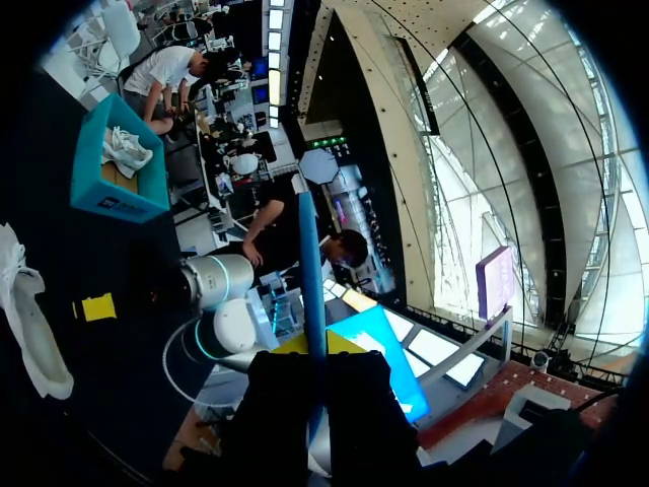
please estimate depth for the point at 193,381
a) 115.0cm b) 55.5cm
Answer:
b
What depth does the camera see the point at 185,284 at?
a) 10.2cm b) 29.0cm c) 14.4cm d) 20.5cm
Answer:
b
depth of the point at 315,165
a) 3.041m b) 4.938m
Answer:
b
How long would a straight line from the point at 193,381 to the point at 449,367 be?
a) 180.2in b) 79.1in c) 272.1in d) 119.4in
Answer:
b
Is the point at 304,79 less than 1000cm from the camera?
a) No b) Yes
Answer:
b
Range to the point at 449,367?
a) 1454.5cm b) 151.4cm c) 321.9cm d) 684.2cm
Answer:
b
